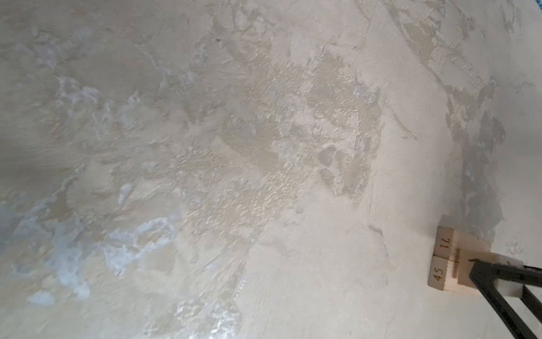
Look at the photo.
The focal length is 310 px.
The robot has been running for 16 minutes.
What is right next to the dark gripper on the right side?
Light brown wooden blocks are right next to the gripper.
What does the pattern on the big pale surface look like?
It has a blotchy, marbled pattern of beige, grey and white patches.
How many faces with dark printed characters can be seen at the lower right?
Two
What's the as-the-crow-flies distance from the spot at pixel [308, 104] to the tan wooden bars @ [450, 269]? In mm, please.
Roughly 187 millimeters.
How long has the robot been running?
16 minutes
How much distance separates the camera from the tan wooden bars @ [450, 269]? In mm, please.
Roughly 258 millimeters.
